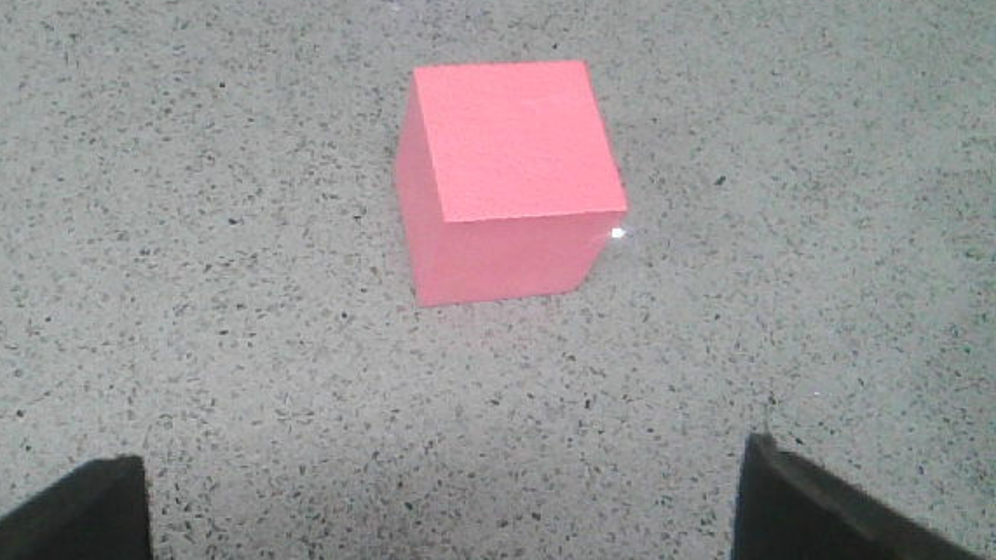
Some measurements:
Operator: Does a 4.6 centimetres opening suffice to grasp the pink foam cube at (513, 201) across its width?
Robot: Nope.
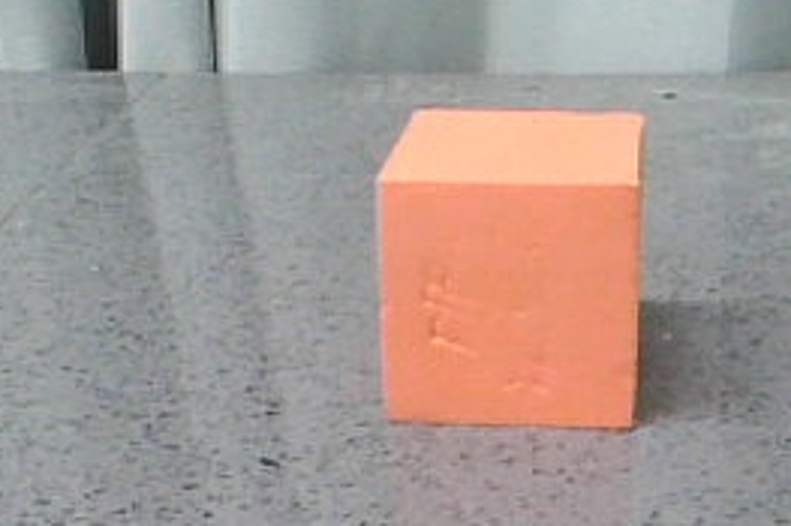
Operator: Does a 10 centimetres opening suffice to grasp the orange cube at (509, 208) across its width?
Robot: Yep.
